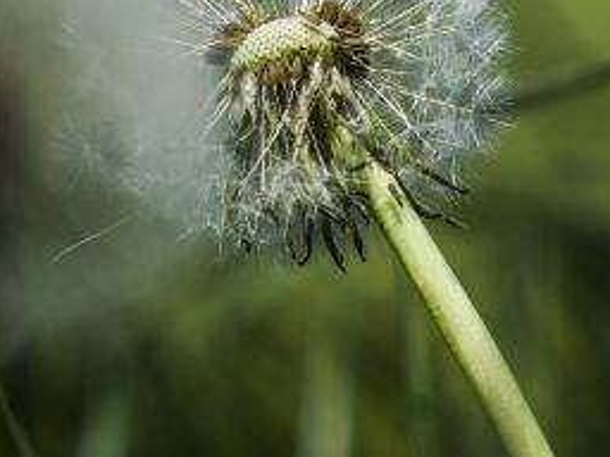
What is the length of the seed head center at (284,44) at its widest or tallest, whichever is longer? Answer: 1.1cm
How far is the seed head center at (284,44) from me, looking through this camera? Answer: 30.6cm
